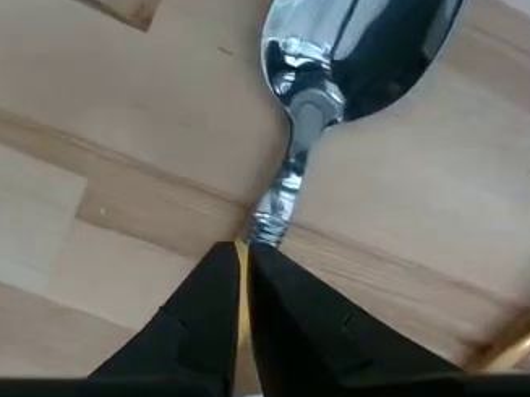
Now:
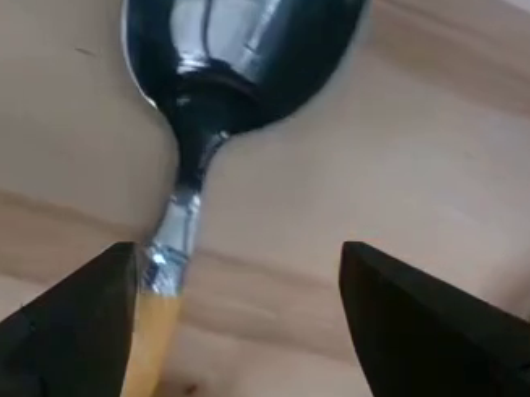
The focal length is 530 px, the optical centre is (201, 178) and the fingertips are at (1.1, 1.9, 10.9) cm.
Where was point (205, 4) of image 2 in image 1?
[330, 16]
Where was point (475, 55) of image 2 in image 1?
[527, 70]
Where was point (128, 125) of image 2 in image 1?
[250, 112]
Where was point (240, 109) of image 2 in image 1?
[344, 103]
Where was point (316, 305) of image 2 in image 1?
[379, 277]
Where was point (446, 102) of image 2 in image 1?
[501, 108]
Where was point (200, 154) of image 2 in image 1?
[307, 139]
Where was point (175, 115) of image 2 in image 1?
[291, 105]
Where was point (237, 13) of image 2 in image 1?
[353, 25]
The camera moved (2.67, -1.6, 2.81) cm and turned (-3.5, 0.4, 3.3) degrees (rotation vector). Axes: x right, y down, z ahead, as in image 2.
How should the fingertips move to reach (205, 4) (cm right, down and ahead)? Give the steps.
Same point in image 1: (330, 16)
Lens distortion: small
Without the rotation = (330, 16) rotated by (3.5, -0.4, -3.3) degrees = (318, -27)
Parallax in x = 318 - 205 = 113 px
Pixels from centre = 318 - 201 = 117 px
Depth = (focal length * move right - pixels from centre * move ahead) / parallax = (530 * 2.67 - 117 * 2.81) / 113 = (1415.1 - 328.77) / 113 = 1086.33 / 113 = 9.6 cm
Right of the camera = (x - centre x) * depth / focal length = (205 - 201) * 9.6 / 530 = 0.1 cm
Down from the camera = (y - centre y) * depth / focal length = (4 - 178) * 9.6 / 530 = -3.2 cm
Offset = (right, down, depth) - fingertips = (0.1, -3.2, 9.6) - (1.1, 1.9, 10.9) = (-1.0, -5.1, -1.3) cm
Is that point where the fingertips would close? no
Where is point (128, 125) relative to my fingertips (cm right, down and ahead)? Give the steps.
Same point in image 1: (250, 112)
Lens distortion: small
Without the rotation = (250, 112) rotated by (3.5, -0.4, -3.3) degrees = (242, 76)
Parallax in x = 242 - 128 = 114 px
Pixels from centre = 242 - 201 = 41 px
Depth = (focal length * move right - pixels from centre * move ahead) / parallax = (530 * 2.67 - 41 * 2.81) / 114 = (1415.1 - 115.21) / 114 = 1299.89 / 114 = 11.4 cm
Right of the camera = (x - centre x) * depth / focal length = (128 - 201) * 11.4 / 530 = -1.6 cm
Down from the camera = (y - centre y) * depth / focal length = (125 - 178) * 11.4 / 530 = -1.1 cm
Offset = (right, down, depth) - fingertips = (-1.6, -1.1, 11.4) - (1.1, 1.9, 10.9) = (-2.7, -3.0, 0.5) cm
Is that point where the fingertips would close? no
